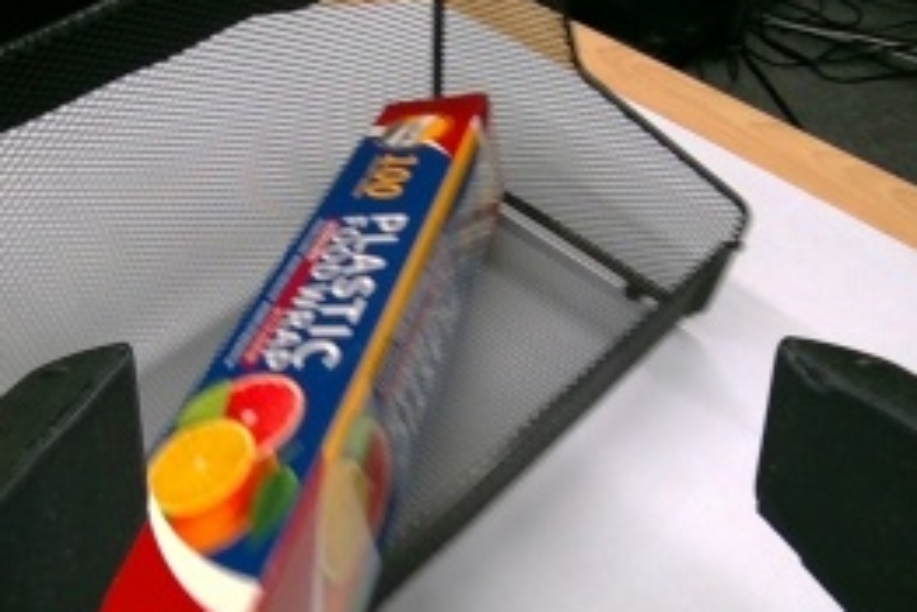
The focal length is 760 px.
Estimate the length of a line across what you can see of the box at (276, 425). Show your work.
Real size ≈ 6.9 cm
Endpoints: (194, 391), (404, 480)
Size in pixels = √((404 - 194)² + (480 - 391)²) = 228 px
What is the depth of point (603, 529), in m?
0.294
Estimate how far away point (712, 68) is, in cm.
164.2
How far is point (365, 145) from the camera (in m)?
0.333
